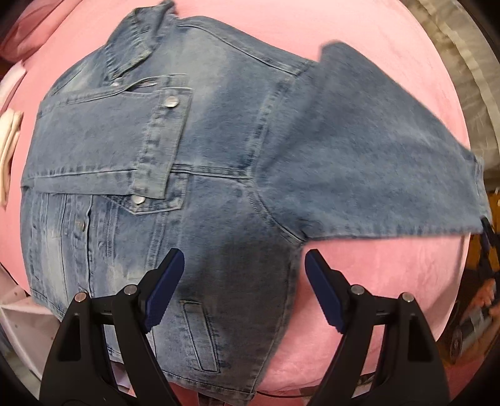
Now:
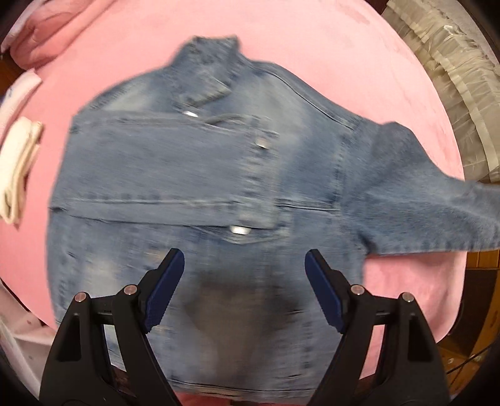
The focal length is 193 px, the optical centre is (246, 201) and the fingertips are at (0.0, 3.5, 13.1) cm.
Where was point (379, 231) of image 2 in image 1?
[317, 207]
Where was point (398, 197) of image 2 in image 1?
[346, 163]
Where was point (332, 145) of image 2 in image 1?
[260, 95]
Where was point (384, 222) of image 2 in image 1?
[325, 195]
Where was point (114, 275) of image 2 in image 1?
[58, 243]
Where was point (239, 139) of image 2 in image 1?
[149, 101]
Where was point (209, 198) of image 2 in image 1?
[113, 166]
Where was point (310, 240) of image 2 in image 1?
[208, 216]
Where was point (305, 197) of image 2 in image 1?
[208, 161]
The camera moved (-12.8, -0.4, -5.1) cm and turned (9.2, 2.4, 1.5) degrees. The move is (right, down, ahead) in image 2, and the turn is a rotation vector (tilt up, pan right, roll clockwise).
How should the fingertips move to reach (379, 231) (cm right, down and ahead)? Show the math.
Same point in image 1: (317, 207)
Lens distortion: too large to triangulate
Depth by eye ≈ 22.7 cm
Right of the camera ≈ 19.0 cm
Down from the camera ≈ 4.3 cm
Offset = (right, down, depth) - fingertips = (19.0, 4.3, 22.7) - (0.0, 3.5, 13.1) = (19.0, 0.8, 9.6) cm
Between the fingers? no
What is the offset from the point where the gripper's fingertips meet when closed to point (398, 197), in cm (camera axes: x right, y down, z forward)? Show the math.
Same point in image 1: (346, 163)
Lens distortion: too large to triangulate
Depth by eye ≈ 21.6 cm
Right of the camera ≈ 22.1 cm
Down from the camera ≈ -0.6 cm
Offset = (right, down, depth) - fingertips = (22.1, -0.6, 21.6) - (0.0, 3.5, 13.1) = (22.1, -4.1, 8.5) cm
Between the fingers? no
